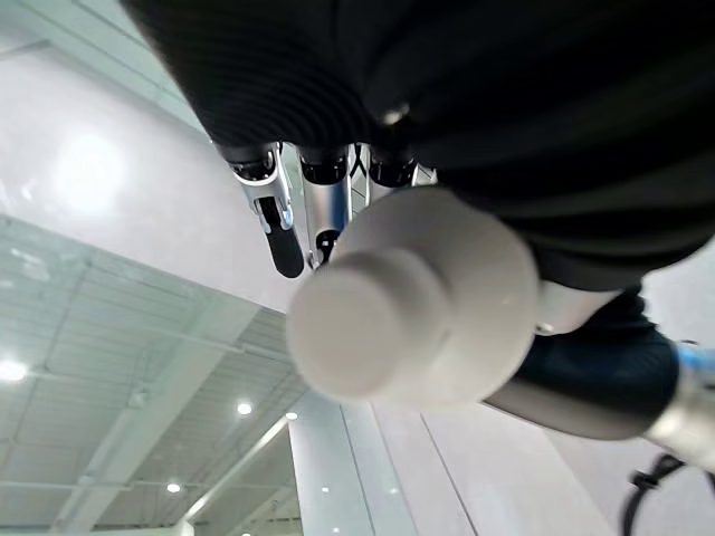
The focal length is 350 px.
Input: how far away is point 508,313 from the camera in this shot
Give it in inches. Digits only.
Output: 3.4
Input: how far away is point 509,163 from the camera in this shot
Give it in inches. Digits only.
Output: 2.4
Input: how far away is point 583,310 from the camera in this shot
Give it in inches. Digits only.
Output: 3.8
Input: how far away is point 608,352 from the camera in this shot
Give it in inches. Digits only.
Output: 6.0
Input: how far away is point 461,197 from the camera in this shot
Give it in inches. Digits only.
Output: 2.8
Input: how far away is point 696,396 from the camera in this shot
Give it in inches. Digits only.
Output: 5.6
